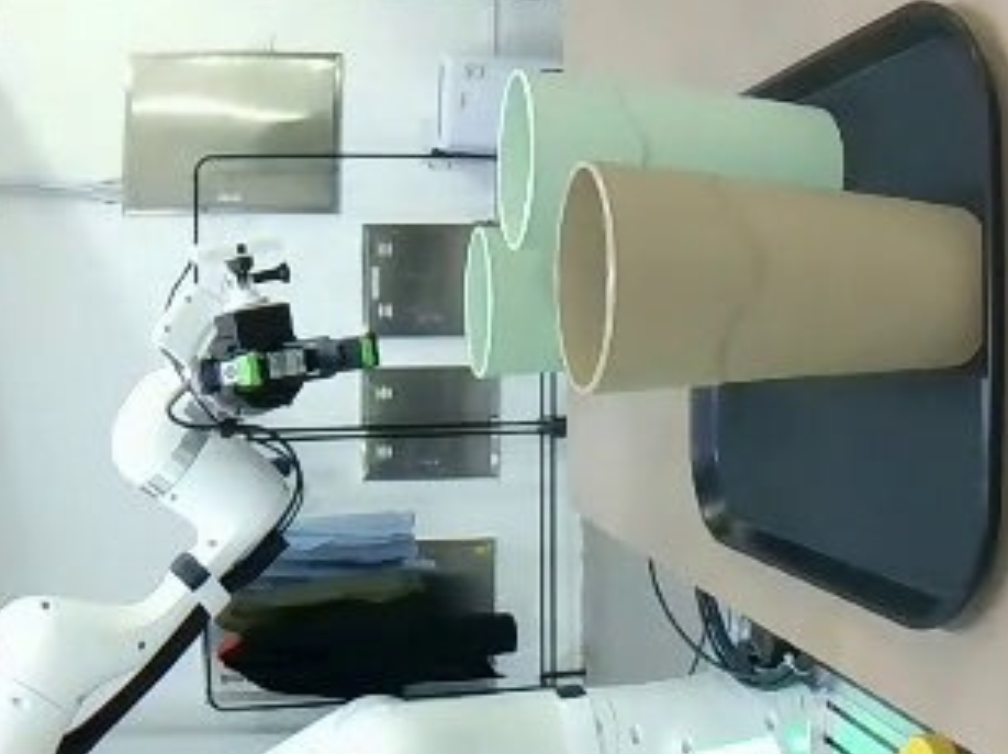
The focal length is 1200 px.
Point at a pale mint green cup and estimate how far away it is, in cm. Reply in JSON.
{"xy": [564, 123], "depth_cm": 51.3}
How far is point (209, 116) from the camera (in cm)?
440.4
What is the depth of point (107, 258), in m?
4.345
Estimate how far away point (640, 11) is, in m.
0.876
